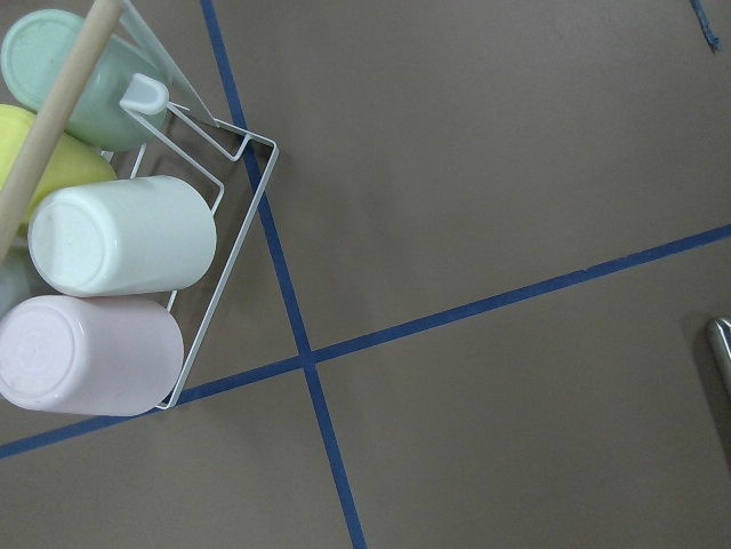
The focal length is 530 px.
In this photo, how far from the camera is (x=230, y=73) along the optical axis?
45.4 centimetres

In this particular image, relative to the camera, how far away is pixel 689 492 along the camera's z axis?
40.8cm

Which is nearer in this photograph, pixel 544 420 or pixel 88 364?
pixel 88 364

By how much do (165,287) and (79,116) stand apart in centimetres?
11.1

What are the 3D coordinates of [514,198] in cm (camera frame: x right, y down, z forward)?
(12.2, -6.5, 43.7)

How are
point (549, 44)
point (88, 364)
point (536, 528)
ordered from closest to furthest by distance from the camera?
point (88, 364) → point (536, 528) → point (549, 44)

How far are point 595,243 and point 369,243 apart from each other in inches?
7.22

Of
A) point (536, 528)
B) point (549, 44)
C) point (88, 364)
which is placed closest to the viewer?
point (88, 364)

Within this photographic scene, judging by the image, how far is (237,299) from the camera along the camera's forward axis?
1.417 ft

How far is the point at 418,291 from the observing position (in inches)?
16.92

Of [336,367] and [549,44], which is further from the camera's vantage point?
[549,44]

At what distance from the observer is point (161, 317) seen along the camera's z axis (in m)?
0.336

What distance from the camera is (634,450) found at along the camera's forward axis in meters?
0.412

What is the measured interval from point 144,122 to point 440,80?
24.7 centimetres

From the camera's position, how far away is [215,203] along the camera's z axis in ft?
1.433

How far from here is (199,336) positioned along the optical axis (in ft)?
1.399

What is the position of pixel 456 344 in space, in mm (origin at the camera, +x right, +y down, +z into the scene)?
(72, 54, 424)

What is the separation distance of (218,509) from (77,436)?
127 millimetres

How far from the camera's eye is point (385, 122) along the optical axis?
1.464 ft

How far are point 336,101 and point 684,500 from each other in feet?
1.383

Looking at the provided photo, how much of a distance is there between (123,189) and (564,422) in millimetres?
354

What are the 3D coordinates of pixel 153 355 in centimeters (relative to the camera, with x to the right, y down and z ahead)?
(-12.6, 4.6, 31.6)

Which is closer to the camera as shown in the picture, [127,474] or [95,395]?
[95,395]
